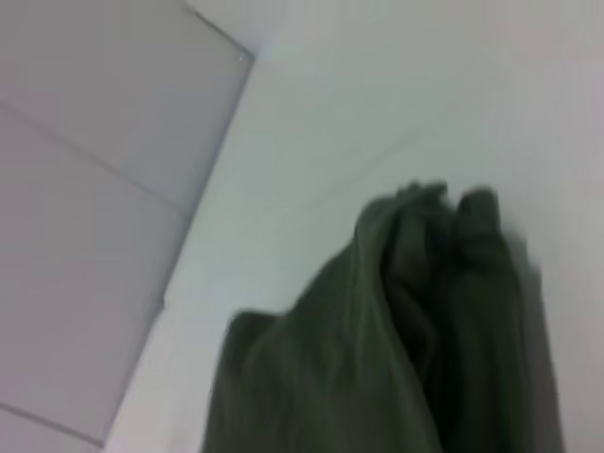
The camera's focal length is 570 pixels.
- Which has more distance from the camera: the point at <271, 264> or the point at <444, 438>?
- the point at <271, 264>
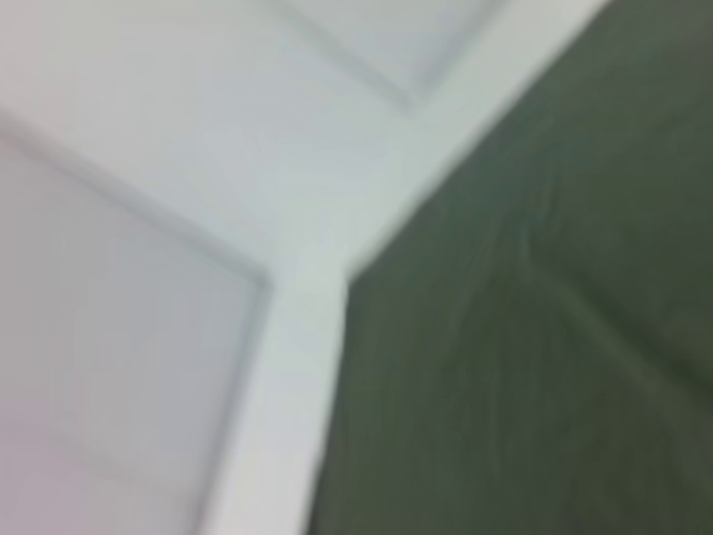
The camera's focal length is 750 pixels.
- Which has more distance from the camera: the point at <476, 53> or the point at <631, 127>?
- the point at <476, 53>
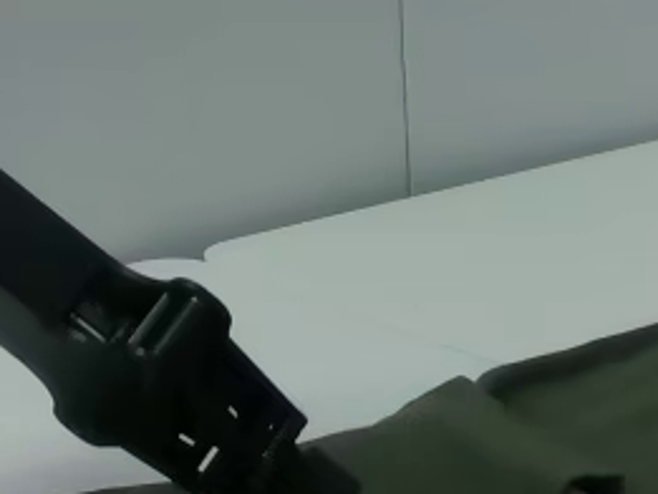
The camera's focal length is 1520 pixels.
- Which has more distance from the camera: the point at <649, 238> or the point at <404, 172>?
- the point at <404, 172>
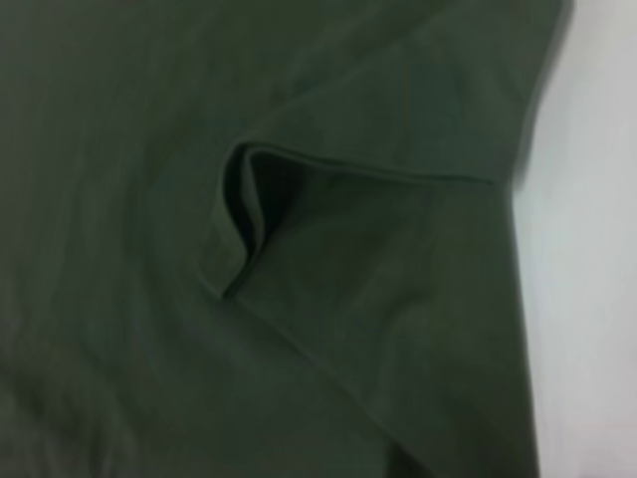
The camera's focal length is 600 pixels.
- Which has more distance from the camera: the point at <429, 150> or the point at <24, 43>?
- the point at <24, 43>
